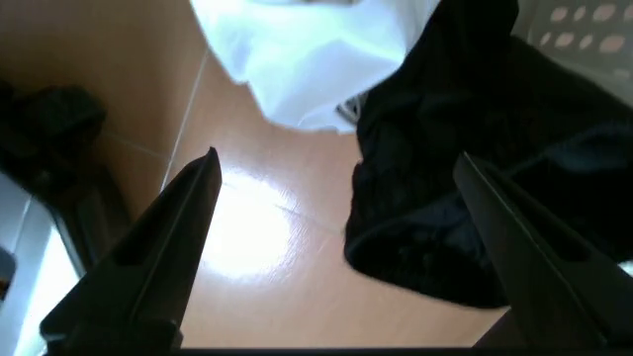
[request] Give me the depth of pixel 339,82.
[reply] roughly 21.4 cm
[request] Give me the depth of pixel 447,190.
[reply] roughly 20.7 cm
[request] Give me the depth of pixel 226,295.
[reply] roughly 74.6 cm
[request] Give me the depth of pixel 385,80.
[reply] roughly 23.9 cm
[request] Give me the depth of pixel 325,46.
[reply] roughly 20.2 cm
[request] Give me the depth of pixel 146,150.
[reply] roughly 61.1 cm
